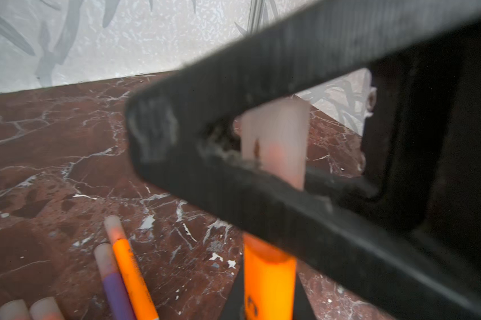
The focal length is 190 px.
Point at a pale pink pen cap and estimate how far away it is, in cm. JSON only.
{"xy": [113, 225], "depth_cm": 23.2}
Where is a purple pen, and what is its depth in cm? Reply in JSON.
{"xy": [109, 273], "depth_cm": 20.1}
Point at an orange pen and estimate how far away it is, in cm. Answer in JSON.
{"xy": [143, 307], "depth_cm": 19.0}
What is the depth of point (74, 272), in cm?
20.4
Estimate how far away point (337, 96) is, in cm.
65.7
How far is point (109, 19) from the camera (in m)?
0.426
